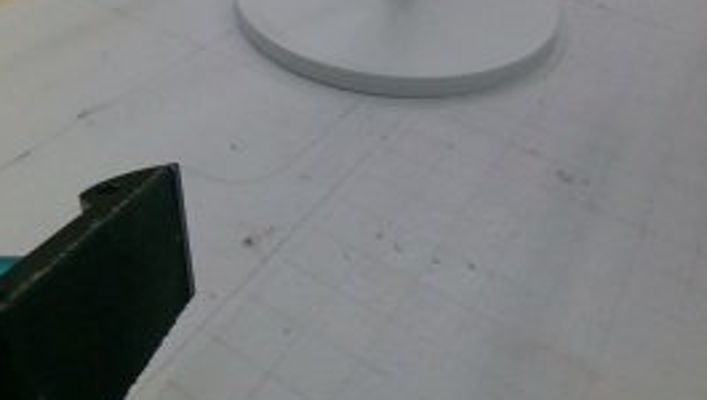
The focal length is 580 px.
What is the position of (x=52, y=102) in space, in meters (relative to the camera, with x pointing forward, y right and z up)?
(0.294, -0.147, 0.049)

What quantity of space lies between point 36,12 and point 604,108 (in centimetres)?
33.9

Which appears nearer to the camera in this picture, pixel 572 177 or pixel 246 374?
pixel 246 374

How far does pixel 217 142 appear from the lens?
0.276 m

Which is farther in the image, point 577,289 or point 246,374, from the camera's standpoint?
point 577,289

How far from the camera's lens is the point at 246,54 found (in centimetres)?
33.1

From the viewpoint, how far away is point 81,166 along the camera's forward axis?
26.2 centimetres

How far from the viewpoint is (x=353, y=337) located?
0.204m

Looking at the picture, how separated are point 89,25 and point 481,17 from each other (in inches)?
9.26

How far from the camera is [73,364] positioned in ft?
0.229

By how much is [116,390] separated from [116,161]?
0.205 metres

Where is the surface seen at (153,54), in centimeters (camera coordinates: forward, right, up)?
(32.7, -11.1, 8.2)

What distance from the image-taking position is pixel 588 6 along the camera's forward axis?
1.284 feet

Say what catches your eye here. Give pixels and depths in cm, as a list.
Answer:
- white gridded mat (484,276): 22.5 cm

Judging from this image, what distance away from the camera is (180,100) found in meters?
0.299

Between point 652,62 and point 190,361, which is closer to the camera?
point 190,361

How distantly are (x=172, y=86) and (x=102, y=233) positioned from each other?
0.818 feet

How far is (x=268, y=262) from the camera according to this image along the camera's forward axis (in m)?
0.227
